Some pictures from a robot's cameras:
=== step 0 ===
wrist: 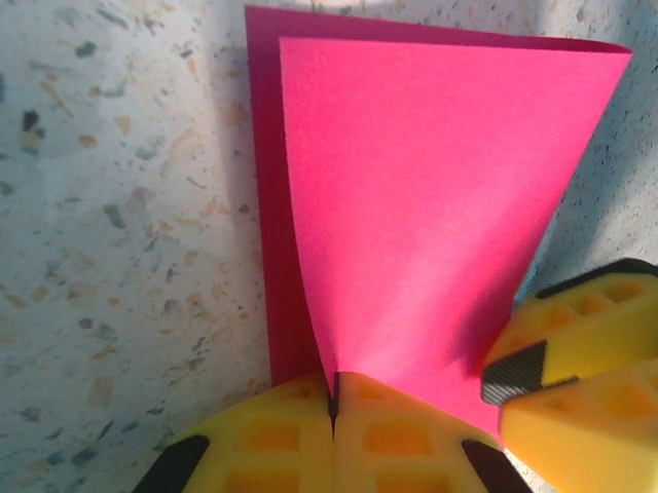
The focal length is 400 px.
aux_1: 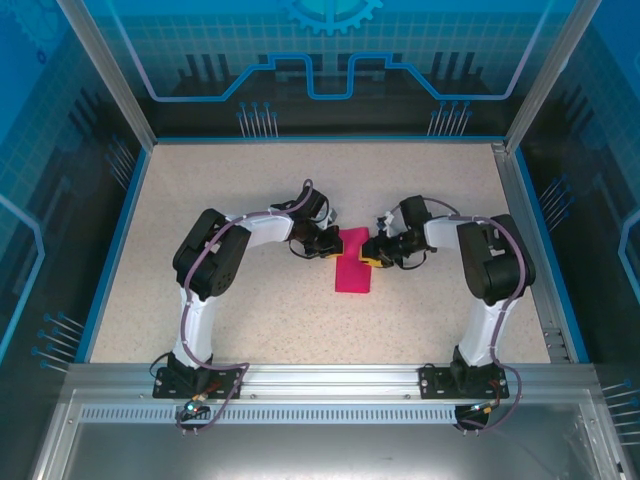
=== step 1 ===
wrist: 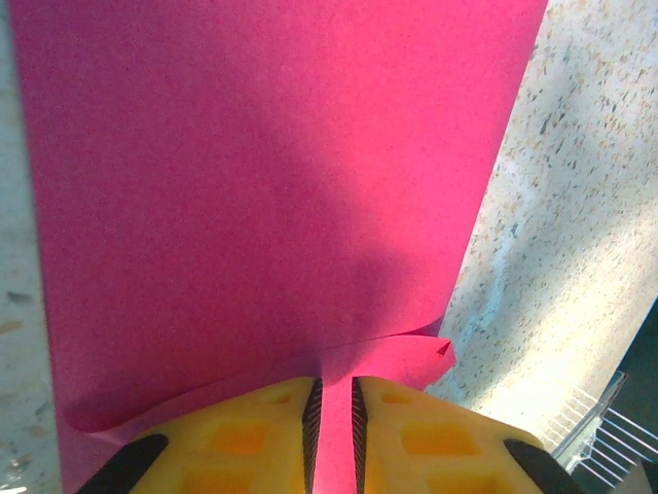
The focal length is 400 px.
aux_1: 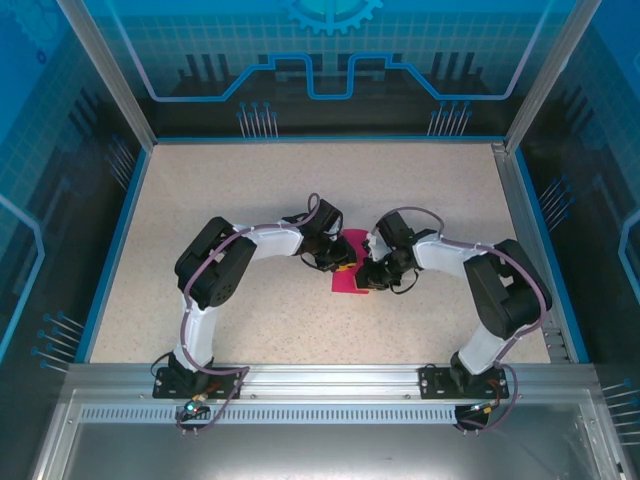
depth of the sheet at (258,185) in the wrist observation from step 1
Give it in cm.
6 cm from the camera.
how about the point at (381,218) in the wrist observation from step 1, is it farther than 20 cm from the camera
Nope
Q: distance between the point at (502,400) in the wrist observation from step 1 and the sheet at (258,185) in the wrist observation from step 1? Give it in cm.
It comes to 19 cm.
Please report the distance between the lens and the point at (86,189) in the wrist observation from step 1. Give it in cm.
About 5 cm.
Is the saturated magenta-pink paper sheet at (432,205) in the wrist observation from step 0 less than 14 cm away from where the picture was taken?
Yep
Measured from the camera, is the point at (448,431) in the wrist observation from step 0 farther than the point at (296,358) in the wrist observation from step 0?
Nope
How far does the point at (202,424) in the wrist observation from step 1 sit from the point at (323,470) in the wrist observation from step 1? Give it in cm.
~6 cm
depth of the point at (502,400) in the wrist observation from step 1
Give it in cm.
Approximately 20 cm.
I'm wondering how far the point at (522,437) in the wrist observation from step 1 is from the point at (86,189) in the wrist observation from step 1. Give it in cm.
Approximately 7 cm.
